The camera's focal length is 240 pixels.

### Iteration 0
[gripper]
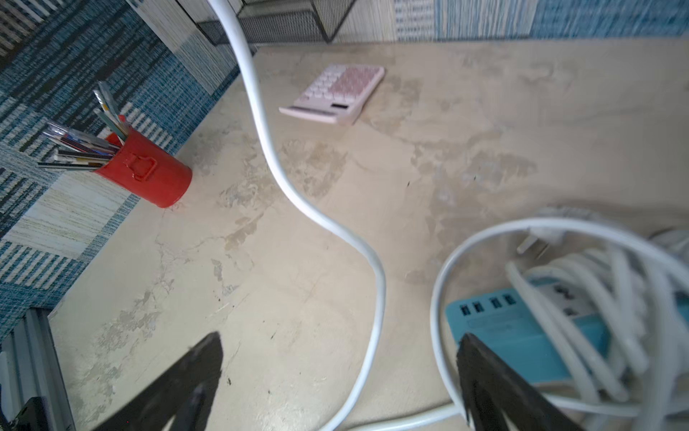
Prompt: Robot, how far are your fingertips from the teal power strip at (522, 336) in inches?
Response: 4.9 inches


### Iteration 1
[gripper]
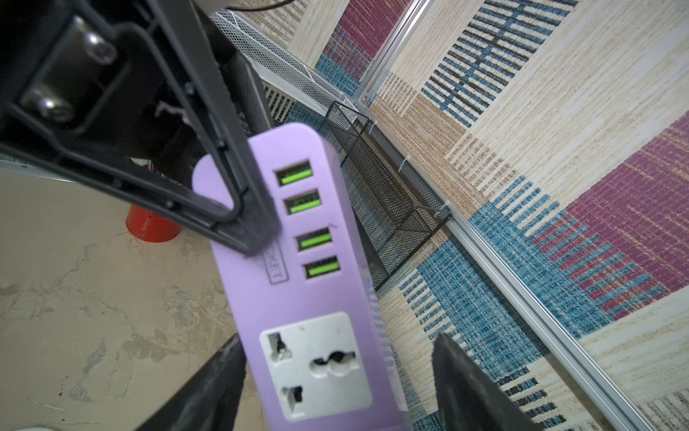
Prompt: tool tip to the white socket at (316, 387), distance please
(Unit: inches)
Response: 0.6 inches


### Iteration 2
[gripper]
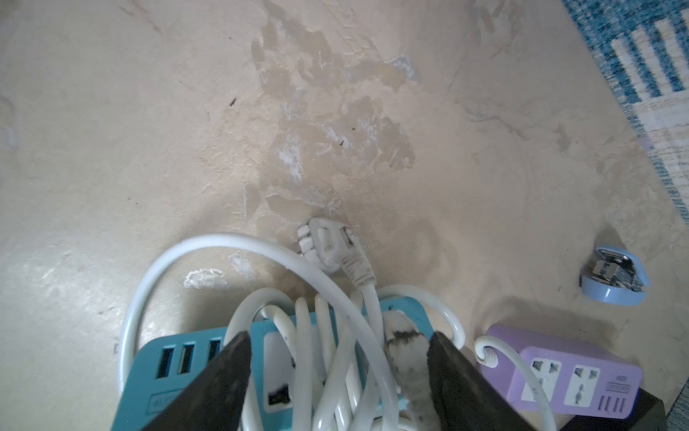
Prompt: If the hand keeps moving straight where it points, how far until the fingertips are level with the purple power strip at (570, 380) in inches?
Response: 2.6 inches

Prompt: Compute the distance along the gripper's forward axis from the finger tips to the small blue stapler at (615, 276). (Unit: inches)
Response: 4.5 inches


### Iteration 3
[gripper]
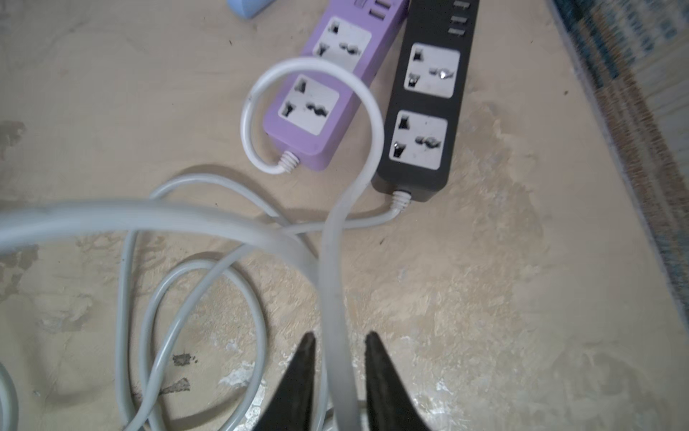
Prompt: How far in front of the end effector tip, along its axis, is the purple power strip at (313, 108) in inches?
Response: 4.9 inches

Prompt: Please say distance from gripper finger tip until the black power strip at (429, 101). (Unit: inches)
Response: 6.2 inches


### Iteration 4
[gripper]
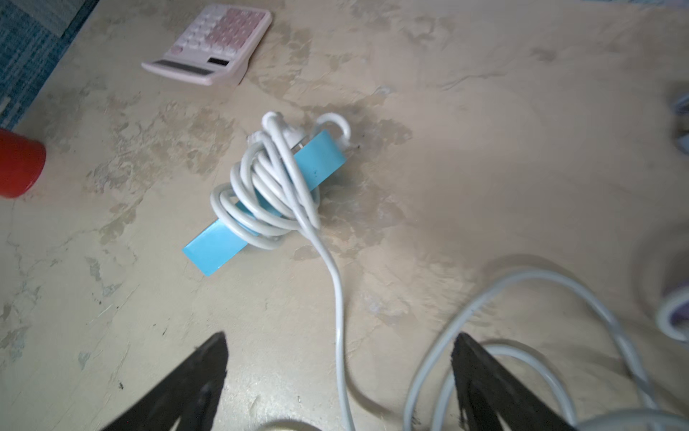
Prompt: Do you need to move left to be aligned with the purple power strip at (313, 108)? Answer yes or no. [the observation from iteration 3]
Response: yes

